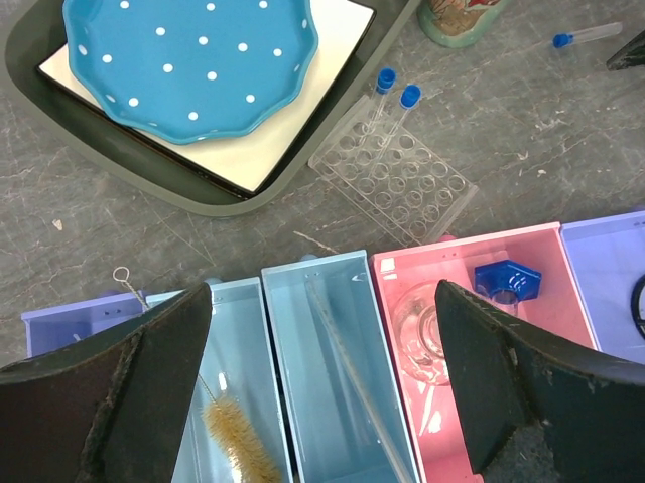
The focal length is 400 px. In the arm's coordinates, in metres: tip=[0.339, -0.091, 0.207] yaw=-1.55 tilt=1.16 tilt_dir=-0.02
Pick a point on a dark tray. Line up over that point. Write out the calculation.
Dark tray: pixel (32, 34)
Going straight down, the gripper lands at: (305, 327)
Offset right in the image ≈ -0.226 m
Offset up in the image ≈ 0.227 m
Image right, in the arm's axes = (cos(yaw), sin(yaw)) = (cos(-1.55), sin(-1.55)) = (0.021, -1.000)
Image up, in the arm's axes = (-sin(yaw), cos(yaw)) = (1.000, 0.021)
Move = offset right * image right + offset up * image up = -0.226 * (0.021, -1.000) + 0.227 * (1.000, 0.021) = (0.222, 0.231) m
New position = tip + move = (0.339, -0.091) + (0.222, 0.231) = (0.561, 0.140) m
Length of the move = sqrt(0.222^2 + 0.231^2) = 0.320 m
Lined up to begin with (within 0.02 m)? 0.320 >= 0.02, so no
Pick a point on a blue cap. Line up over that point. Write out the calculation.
Blue cap: pixel (410, 96)
Going straight down, the gripper lands at: (305, 327)
Offset right in the image ≈ 0.073 m
Offset up in the image ≈ 0.165 m
Image right, in the arm's axes = (cos(yaw), sin(yaw)) = (cos(-1.55), sin(-1.55)) = (0.021, -1.000)
Image up, in the arm's axes = (-sin(yaw), cos(yaw)) = (1.000, 0.021)
Move = offset right * image right + offset up * image up = 0.073 * (0.021, -1.000) + 0.165 * (1.000, 0.021) = (0.167, -0.070) m
New position = tip + move = (0.339, -0.091) + (0.167, -0.070) = (0.506, -0.161) m
Length of the move = sqrt(0.167^2 + (-0.070)^2) = 0.181 m
Lined up to begin with (within 0.02 m)? 0.181 >= 0.02, so no
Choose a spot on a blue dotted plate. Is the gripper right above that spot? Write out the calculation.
Blue dotted plate: pixel (186, 70)
Going straight down, the gripper lands at: (305, 327)
Offset right in the image ≈ -0.102 m
Offset up in the image ≈ 0.202 m
Image right, in the arm's axes = (cos(yaw), sin(yaw)) = (cos(-1.55), sin(-1.55)) = (0.021, -1.000)
Image up, in the arm's axes = (-sin(yaw), cos(yaw)) = (1.000, 0.021)
Move = offset right * image right + offset up * image up = -0.102 * (0.021, -1.000) + 0.202 * (1.000, 0.021) = (0.200, 0.106) m
New position = tip + move = (0.339, -0.091) + (0.200, 0.106) = (0.539, 0.015) m
Length of the move = sqrt(0.200^2 + 0.106^2) = 0.226 m
Lined up (within 0.02 m)? 0.226 >= 0.02, so no
